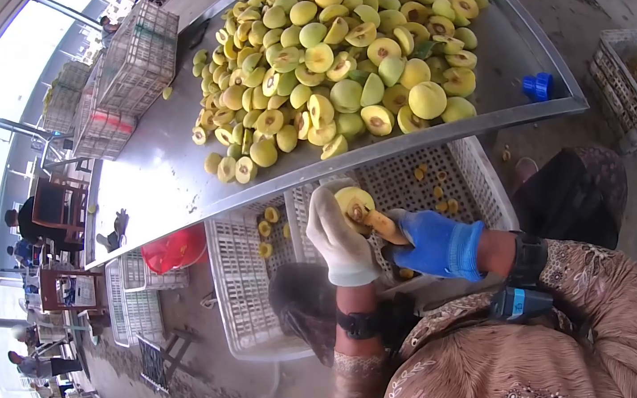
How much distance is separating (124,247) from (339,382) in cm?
106.0

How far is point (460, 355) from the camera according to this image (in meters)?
0.24

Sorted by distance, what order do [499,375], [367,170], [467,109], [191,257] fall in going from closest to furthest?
[499,375] < [467,109] < [367,170] < [191,257]

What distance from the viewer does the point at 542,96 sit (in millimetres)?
323

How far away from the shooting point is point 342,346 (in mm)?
314

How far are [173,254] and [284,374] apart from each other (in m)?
0.63

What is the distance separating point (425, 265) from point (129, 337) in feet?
4.99

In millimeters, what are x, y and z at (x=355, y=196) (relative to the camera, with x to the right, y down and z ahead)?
(41, -3, 309)

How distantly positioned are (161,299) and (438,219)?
1608 millimetres

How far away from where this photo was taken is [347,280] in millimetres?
298

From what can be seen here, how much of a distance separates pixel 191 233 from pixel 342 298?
0.86 meters

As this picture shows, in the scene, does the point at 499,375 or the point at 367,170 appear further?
the point at 367,170

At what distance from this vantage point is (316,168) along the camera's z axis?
0.48m

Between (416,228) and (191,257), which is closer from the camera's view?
(416,228)

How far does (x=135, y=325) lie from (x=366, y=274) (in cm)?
147.2

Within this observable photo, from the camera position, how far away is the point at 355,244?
0.28 m

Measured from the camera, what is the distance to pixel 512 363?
0.17m

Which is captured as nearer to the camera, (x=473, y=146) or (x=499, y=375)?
(x=499, y=375)

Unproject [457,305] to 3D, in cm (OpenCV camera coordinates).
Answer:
(20.9, 16.0, 35.3)

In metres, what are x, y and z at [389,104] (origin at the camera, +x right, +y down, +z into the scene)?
(0.122, -0.169, 0.455)

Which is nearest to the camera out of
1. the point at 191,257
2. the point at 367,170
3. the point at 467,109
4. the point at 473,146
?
the point at 467,109

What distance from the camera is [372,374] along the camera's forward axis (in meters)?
0.29

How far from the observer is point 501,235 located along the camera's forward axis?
0.23m
